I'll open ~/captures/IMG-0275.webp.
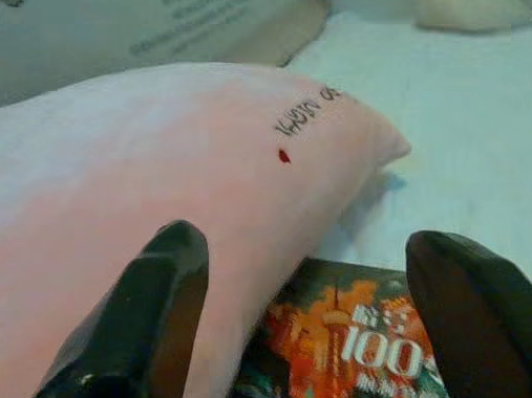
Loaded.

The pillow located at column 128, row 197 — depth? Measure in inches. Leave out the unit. 8.1
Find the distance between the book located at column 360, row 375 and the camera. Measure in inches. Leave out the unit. 8.2
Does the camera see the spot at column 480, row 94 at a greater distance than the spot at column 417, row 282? Yes
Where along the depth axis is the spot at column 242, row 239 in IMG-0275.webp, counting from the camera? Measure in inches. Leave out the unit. 8.4
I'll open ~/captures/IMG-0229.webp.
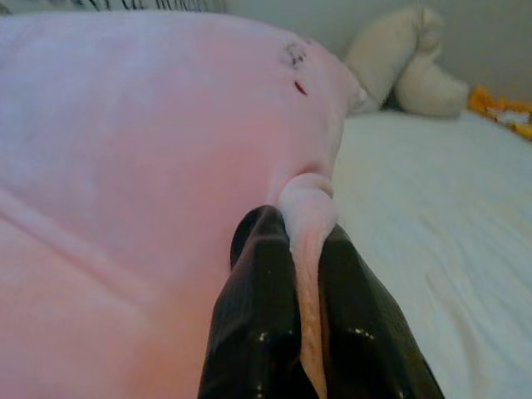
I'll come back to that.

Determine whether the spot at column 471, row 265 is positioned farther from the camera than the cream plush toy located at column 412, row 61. No
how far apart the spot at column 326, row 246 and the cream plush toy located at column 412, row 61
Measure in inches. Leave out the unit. 42.6
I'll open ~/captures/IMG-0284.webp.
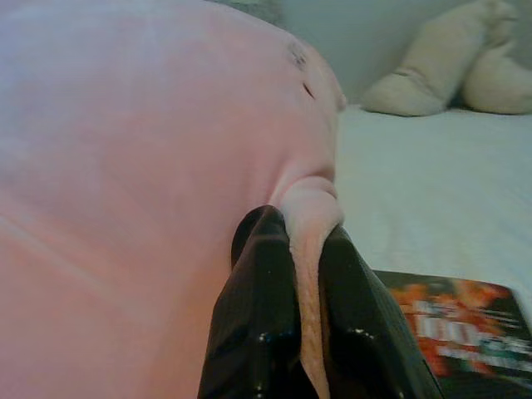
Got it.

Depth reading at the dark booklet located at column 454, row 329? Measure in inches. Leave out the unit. 10.8
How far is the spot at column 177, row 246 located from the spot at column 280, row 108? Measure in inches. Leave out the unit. 2.6
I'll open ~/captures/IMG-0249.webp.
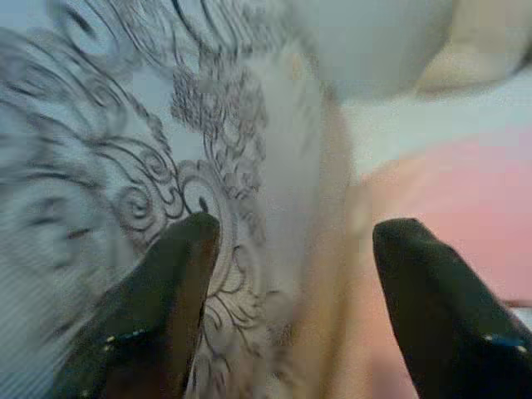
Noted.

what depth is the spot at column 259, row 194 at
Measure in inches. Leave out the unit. 8.1
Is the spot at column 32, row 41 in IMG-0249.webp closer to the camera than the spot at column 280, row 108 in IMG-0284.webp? Yes
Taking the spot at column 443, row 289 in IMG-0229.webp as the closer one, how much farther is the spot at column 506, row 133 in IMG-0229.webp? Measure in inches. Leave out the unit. 18.9
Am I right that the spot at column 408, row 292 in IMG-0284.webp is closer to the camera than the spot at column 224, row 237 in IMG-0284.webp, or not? No
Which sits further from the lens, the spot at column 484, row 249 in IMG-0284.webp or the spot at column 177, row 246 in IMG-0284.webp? spot at column 484, row 249 in IMG-0284.webp
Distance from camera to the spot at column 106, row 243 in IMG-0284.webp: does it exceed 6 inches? No
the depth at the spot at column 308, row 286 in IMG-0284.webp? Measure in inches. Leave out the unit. 2.6
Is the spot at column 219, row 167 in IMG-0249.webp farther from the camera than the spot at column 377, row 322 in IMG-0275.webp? No
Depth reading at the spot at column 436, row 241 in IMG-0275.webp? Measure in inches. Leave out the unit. 3.7
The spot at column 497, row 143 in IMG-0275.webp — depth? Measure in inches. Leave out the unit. 17.1
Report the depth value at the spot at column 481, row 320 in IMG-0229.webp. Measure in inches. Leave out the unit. 12.8
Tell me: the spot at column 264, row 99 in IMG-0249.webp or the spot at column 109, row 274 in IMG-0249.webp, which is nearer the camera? spot at column 109, row 274 in IMG-0249.webp
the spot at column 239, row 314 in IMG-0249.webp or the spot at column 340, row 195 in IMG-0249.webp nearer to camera spot at column 239, row 314 in IMG-0249.webp
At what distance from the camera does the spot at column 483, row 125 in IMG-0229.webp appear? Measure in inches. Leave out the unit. 34.9
